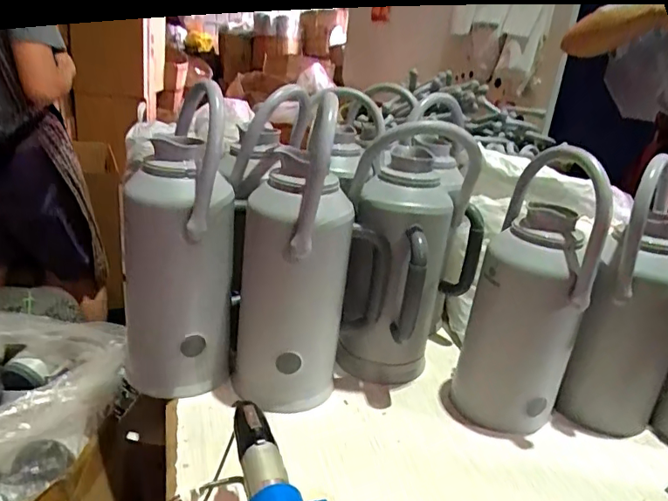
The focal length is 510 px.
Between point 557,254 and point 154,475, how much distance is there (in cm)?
110.1

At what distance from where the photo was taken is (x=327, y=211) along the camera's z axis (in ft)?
2.264

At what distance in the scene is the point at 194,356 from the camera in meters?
0.770

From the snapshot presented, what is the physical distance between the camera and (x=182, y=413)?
77.5cm

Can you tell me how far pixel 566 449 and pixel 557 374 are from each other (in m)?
0.118

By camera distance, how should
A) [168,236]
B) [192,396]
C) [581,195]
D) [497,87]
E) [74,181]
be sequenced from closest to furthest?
[168,236], [192,396], [581,195], [74,181], [497,87]

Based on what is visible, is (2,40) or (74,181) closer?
(2,40)

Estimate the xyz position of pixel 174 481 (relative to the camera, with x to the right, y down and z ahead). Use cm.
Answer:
(-20.1, 29.1, 64.2)

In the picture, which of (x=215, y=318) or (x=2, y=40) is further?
(x=2, y=40)

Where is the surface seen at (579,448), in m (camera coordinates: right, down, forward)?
(0.379, 0.306, 0.789)

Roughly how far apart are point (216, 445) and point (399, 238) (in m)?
0.397

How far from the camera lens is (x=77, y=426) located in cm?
83.5

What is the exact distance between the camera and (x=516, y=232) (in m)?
0.743

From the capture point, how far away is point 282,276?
2.386 feet

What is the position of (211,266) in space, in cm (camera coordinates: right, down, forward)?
(-18.1, 2.4, 75.3)

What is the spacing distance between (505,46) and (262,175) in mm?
1652

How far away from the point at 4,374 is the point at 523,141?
138.4 cm

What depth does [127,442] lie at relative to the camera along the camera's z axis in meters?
1.299

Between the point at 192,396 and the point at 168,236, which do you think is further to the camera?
the point at 192,396

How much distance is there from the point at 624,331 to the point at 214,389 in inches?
25.08

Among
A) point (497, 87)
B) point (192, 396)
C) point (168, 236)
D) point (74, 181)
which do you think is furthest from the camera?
point (497, 87)

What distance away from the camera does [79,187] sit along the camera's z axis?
1.425 metres

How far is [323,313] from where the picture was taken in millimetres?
776
